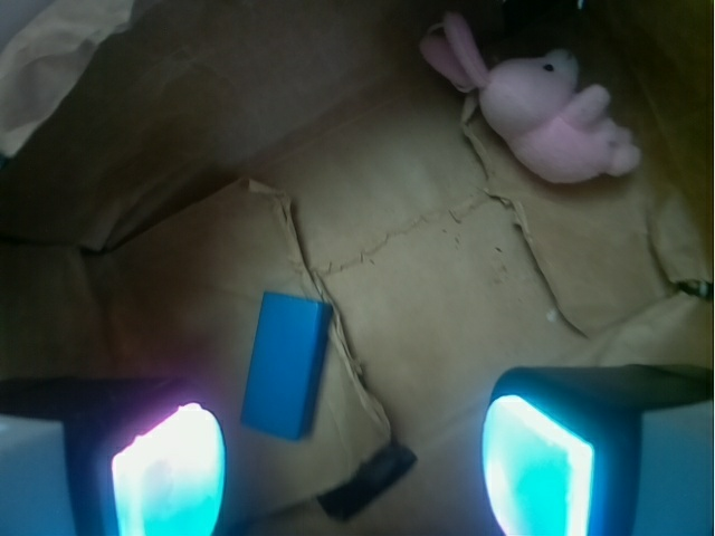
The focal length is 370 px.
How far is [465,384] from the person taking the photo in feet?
0.575

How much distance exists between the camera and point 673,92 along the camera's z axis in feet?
0.435

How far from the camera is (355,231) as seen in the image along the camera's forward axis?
183 millimetres

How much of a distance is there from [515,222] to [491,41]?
3.34 inches

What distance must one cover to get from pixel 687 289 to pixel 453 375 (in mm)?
117

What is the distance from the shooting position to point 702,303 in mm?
153

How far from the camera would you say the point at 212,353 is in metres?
0.188

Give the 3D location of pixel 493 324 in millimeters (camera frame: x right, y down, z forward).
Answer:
(74, 25, 175)

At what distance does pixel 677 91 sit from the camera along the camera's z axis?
130 mm

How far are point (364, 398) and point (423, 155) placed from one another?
0.121 m

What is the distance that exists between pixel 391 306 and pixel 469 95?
0.105 meters

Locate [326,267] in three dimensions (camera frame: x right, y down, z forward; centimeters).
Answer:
(-0.6, -0.3, 18.4)

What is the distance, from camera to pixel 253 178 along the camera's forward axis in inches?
7.51

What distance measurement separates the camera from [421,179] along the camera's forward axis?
179mm

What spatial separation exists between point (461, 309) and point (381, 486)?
94 mm

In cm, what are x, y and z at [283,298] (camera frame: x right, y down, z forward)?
(-2.7, 1.3, 17.7)

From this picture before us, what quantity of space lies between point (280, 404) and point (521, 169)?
0.160 m

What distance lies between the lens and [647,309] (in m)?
0.162
